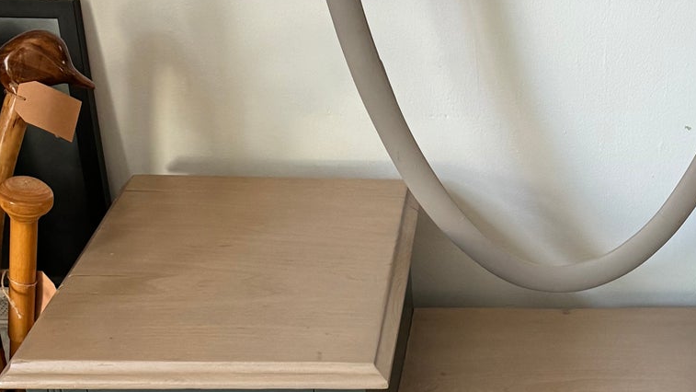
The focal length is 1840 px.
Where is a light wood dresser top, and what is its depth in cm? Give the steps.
Position in the image: (232, 289)
Opposite edges: (33, 328), (408, 253)
Span in pixels = √((408 - 33)² + (328 - 253)²) = 382 px
Real span ≈ 40.3 cm
Distance from the camera = focal length · real span / span in pixels = 1840 · 40.3 / 382 = 194.1 cm
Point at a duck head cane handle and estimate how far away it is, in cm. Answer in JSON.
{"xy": [10, 122], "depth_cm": 197.7}
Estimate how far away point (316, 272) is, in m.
1.974
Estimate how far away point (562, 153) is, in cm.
220.9
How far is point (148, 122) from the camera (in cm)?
217.8
